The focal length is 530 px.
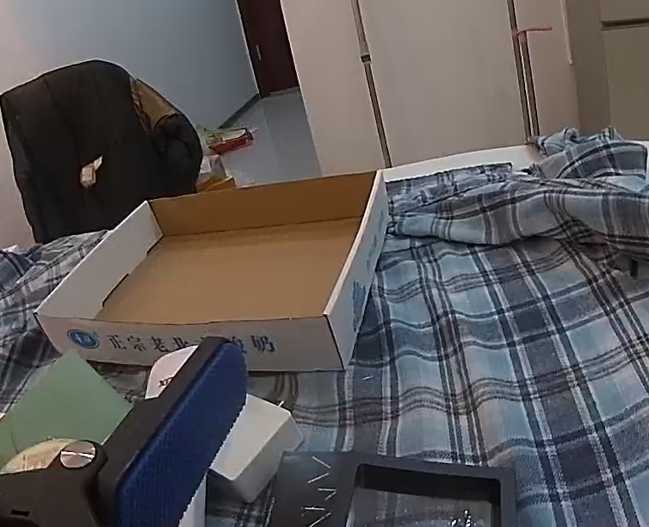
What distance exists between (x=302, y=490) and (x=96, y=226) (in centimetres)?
155.7

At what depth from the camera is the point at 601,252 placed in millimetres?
315

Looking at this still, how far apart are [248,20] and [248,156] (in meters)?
1.76

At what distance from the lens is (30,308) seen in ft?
1.47

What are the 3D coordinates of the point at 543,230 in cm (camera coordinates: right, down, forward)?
(14.5, -2.1, 33.1)

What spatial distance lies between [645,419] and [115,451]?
0.724 feet

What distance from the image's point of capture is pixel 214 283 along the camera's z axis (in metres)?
0.41

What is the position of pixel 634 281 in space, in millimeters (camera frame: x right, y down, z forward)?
(185, 15, 281)

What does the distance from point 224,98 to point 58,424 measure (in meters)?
3.96

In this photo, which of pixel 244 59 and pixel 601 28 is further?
pixel 244 59

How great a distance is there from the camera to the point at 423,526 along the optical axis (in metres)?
0.20

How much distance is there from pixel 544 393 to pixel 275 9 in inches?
177.45

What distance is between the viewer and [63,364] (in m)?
0.30

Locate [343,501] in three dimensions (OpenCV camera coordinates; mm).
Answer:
(2, 92, 190)

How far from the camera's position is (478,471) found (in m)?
0.20

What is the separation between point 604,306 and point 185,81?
3.57 meters

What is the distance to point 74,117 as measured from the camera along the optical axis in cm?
147.6

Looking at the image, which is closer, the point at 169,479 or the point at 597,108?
the point at 169,479

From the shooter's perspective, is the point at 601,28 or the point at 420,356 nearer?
the point at 420,356

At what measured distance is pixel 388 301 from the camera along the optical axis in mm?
348

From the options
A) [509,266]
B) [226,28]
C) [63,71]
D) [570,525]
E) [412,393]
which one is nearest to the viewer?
[570,525]

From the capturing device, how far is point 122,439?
8.3 centimetres

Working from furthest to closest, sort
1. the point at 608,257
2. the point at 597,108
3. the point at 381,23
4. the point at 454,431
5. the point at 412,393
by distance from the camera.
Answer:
the point at 381,23
the point at 597,108
the point at 608,257
the point at 412,393
the point at 454,431
